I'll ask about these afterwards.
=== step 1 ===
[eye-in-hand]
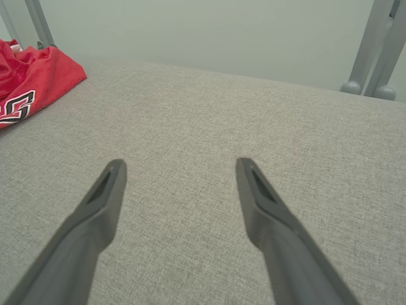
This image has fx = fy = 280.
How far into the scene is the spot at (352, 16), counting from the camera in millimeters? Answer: 578 millimetres
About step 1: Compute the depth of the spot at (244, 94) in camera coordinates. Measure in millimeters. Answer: 371 millimetres
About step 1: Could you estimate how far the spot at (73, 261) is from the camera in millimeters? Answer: 65 millimetres
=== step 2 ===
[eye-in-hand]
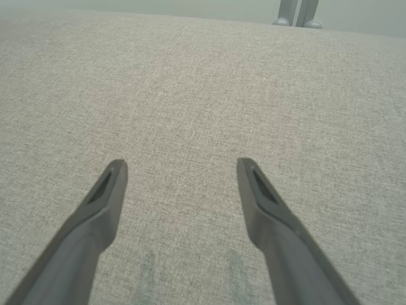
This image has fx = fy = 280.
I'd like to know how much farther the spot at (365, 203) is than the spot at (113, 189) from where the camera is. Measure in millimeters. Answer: 93 millimetres
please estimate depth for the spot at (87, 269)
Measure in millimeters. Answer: 69 millimetres
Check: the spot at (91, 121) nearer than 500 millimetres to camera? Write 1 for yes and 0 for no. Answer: 1
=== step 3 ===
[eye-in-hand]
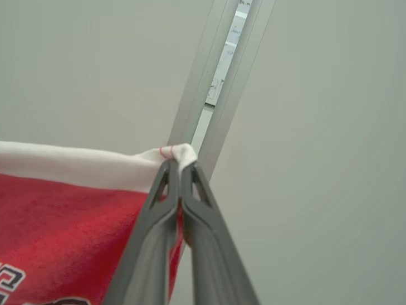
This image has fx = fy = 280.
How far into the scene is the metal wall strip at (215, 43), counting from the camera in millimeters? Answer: 452 millimetres
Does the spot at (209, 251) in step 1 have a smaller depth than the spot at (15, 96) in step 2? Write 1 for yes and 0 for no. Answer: 1
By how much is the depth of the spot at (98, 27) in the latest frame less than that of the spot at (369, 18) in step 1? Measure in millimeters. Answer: 126 millimetres
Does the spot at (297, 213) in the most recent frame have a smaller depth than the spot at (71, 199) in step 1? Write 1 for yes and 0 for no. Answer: 0
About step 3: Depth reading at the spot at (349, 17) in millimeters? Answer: 444 millimetres
